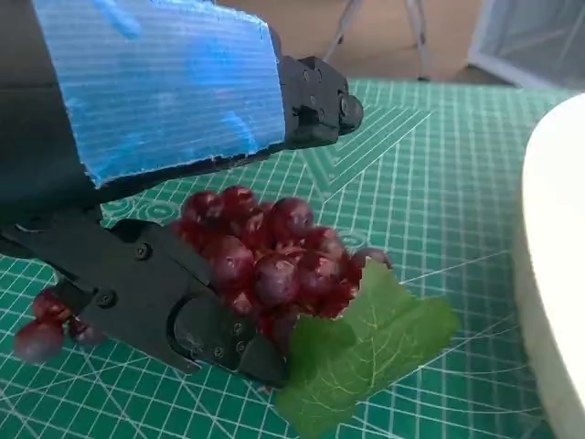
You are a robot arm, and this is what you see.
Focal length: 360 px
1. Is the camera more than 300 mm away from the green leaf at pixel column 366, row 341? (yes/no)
no
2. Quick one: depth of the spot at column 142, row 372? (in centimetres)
15.7
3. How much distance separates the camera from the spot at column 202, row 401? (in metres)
0.147
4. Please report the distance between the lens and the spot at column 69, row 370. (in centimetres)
16.0
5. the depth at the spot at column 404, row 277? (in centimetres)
17.8
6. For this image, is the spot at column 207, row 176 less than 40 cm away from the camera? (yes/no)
yes
